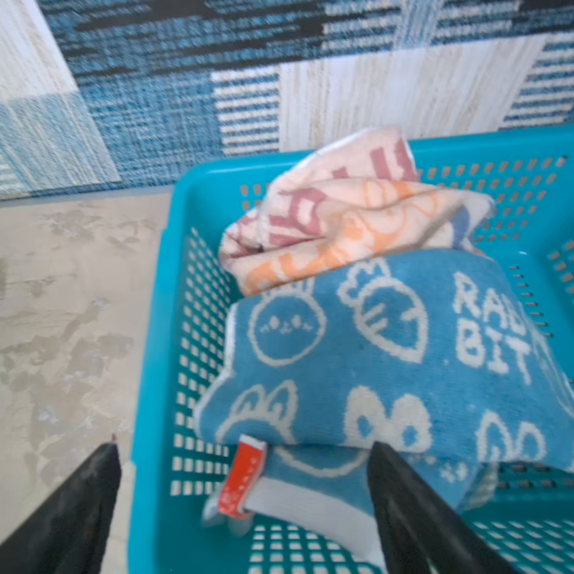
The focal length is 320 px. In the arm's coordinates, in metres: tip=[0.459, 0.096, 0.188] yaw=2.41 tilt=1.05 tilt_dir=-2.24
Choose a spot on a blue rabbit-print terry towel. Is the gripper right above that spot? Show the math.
Blue rabbit-print terry towel: at (386, 348)
Where the gripper would land: (256, 482)
Gap right in the picture ≈ 0.068 m
Gap up in the picture ≈ 0.053 m
Picture right, in the arm's axes = (cos(yaw), sin(yaw)) = (cos(2.41), sin(2.41)) = (-0.744, 0.668)
Picture up, in the arm's axes = (-sin(yaw), cos(yaw)) = (-0.668, -0.744)
Move = gap right * picture right + gap up * picture up = 0.068 * (-0.744, 0.668) + 0.053 * (-0.668, -0.744) = (-0.086, 0.006) m
Target = tip + move = (0.459, 0.096) + (-0.086, 0.006) = (0.373, 0.102) m
Length of the move = sqrt((-0.086)^2 + 0.006^2) = 0.086 m
Lined up (within 0.02 m)? 0.086 >= 0.02, so no
